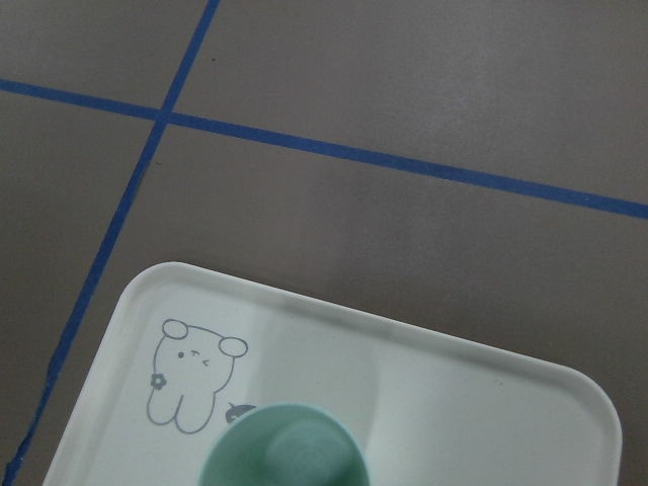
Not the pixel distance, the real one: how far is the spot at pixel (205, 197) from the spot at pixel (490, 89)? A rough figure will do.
Around 23 centimetres
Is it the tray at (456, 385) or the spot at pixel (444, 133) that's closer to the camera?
The tray at (456, 385)
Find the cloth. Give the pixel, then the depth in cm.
I don't see the cloth anywhere in the frame.
